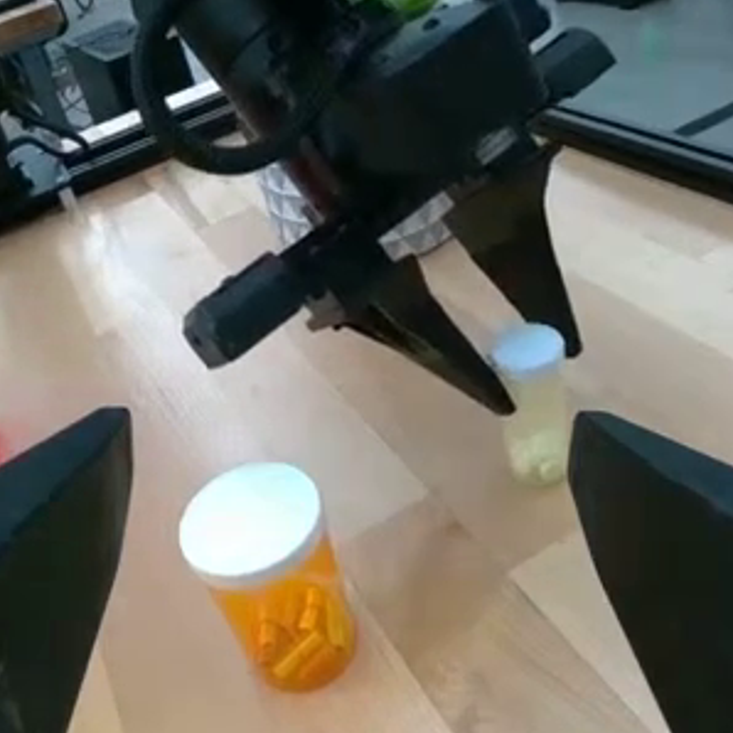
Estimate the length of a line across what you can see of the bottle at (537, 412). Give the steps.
Physical span ~ 6.5 cm
Edges: (523, 322), (548, 483)
Span in the image = sqrt((548 - 523)**2 + (483 - 322)**2) = 163 px
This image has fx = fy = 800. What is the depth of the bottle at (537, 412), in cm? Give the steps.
Depth = focal length * physical span / span in the image = 800 * 6.5 / 163 = 31.9 cm
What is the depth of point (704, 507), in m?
0.08
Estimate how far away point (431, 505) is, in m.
0.31
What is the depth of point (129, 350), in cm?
47.7
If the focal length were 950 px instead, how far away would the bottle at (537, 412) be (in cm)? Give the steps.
Depth = focal length * physical span / span in the image = 950 * 6.5 / 163 = 37.9 cm
